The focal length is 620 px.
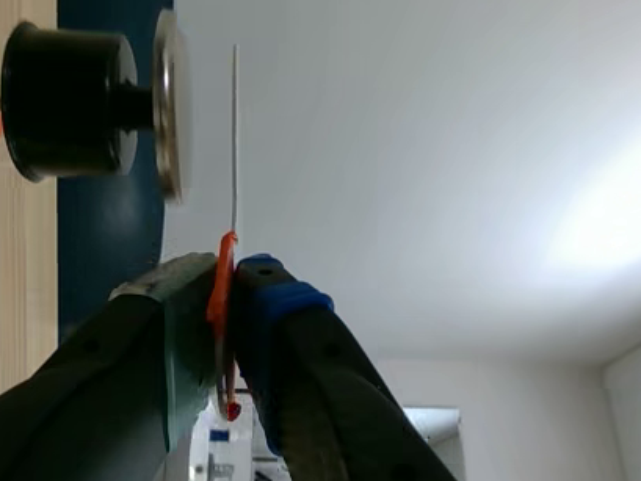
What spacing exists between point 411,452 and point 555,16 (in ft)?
3.881

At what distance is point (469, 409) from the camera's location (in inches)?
101.50

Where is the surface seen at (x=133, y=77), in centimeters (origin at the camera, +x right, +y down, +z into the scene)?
(-4.9, -4.2, 15.8)

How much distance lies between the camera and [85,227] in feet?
1.834

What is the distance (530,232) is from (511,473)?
1238 mm

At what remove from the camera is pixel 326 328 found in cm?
9.8

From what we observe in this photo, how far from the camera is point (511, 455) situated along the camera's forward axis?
251.0 cm

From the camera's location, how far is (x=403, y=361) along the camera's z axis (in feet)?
8.666

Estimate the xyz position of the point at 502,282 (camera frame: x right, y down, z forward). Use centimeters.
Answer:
(58.1, 13.7, 199.7)

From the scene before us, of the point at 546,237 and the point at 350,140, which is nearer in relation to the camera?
the point at 350,140

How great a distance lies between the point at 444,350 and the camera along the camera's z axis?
8.276 feet

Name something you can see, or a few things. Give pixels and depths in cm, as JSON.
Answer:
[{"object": "metal plate", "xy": [168, 104], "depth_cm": 13.2}, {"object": "stopper", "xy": [65, 104], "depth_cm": 13.6}]

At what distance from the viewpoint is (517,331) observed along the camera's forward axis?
2.349 metres

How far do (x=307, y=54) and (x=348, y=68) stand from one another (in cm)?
8.7

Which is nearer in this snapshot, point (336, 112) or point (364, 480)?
point (364, 480)

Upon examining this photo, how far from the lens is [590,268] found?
190.9cm

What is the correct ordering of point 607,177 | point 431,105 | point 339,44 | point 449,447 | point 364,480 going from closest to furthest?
point 364,480, point 339,44, point 431,105, point 607,177, point 449,447

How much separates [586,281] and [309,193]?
1003 millimetres
